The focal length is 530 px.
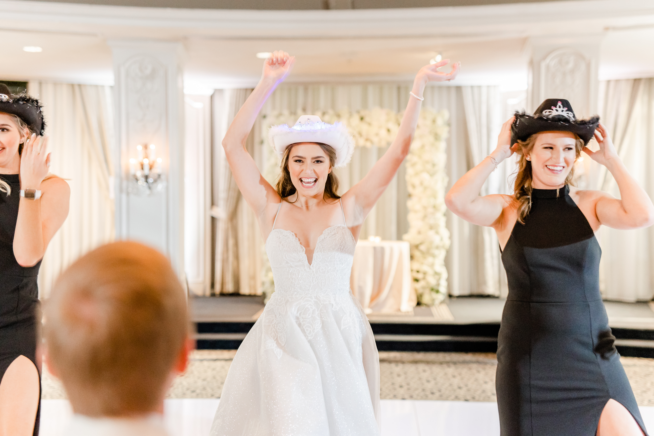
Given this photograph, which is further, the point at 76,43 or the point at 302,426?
the point at 76,43

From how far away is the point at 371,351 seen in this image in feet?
7.97

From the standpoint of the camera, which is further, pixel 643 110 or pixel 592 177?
pixel 643 110

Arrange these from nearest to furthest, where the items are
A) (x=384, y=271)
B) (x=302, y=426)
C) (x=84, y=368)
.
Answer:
(x=84, y=368), (x=302, y=426), (x=384, y=271)

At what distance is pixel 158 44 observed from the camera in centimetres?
592

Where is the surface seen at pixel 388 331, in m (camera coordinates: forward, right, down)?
(6.17, 0.71, 1.32)

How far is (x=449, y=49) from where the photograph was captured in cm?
637

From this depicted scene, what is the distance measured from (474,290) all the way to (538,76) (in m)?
3.97

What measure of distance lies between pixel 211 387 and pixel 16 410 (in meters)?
2.82

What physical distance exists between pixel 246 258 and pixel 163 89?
3.53 m

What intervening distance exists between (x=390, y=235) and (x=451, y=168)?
1466mm

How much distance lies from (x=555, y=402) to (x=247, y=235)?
6.99 m

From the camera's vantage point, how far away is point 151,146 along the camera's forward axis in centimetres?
592

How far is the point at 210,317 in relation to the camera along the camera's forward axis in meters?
6.79

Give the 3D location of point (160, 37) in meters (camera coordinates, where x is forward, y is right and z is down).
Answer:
(5.83, -1.82, -1.98)

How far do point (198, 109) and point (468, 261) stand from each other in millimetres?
5027

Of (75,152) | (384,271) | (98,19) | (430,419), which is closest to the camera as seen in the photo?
(430,419)

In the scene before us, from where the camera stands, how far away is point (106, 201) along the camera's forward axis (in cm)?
847

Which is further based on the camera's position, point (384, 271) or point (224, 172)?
point (224, 172)

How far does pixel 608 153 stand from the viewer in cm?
226

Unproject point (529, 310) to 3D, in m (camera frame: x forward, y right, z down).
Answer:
(2.18, 0.83, 0.38)

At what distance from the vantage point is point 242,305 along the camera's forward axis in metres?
7.79

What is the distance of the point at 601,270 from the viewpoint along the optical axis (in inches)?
308
